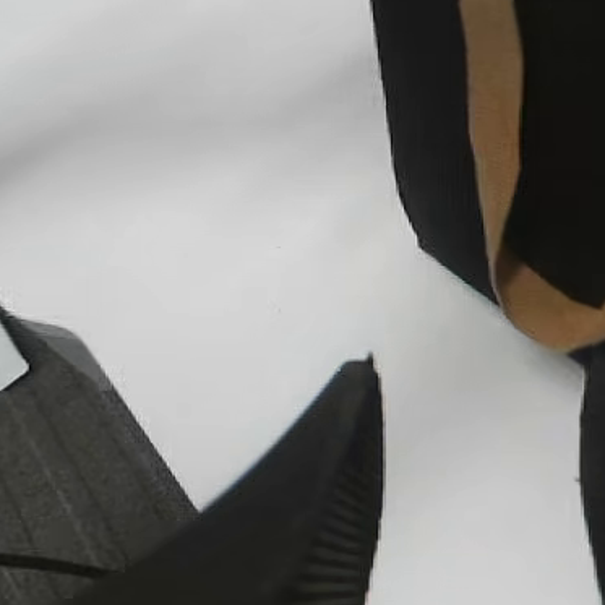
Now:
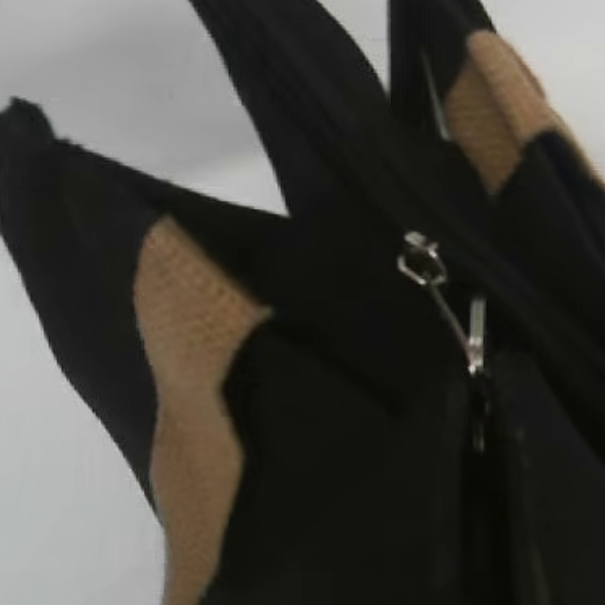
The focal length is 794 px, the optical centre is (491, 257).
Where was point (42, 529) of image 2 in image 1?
[398, 329]
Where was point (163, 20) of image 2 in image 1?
[373, 50]
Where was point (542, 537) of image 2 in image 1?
on the gripper
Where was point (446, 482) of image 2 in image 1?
on the gripper
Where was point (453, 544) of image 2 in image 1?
on the gripper
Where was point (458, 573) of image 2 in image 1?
on the gripper
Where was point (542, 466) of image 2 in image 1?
on the gripper
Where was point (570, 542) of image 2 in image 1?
on the gripper
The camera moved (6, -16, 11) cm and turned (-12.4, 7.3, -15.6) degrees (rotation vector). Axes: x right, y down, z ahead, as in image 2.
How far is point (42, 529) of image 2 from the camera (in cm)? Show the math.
Same point in image 1: (398, 329)
Lens distortion: small
With the camera's turn undone = (398, 329) rotated by (12.4, -7.3, 15.6) degrees = (300, 115)
Shift in y = 115 − 529 = -414 px
Pixels from centre = 115 − 257 = -142 px
Depth = (focal length × move down − pixels from centre × move ahead) ÷ shift = (794 × (-16) − (-142) × 11) ÷ (-414) = (-12704 − (-1562)) ÷ (-414) = -11142 ÷ (-414) = 26.9 cm
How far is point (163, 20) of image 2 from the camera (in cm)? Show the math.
Same point in image 1: (373, 50)
Lens distortion: small
With the camera's turn undone = (373, 50) rotated by (12.4, -7.3, 15.6) degrees = (345, -196)
Shift in y = -196 − 20 = -216 px
Pixels from centre = -196 − 257 = -453 px
Depth = (focal length × move down − pixels from centre × move ahead) ÷ shift = (794 × (-16) − (-453) × 11) ÷ (-216) = (-12704 − (-4983)) ÷ (-216) = -7721 ÷ (-216) = 35.7 cm
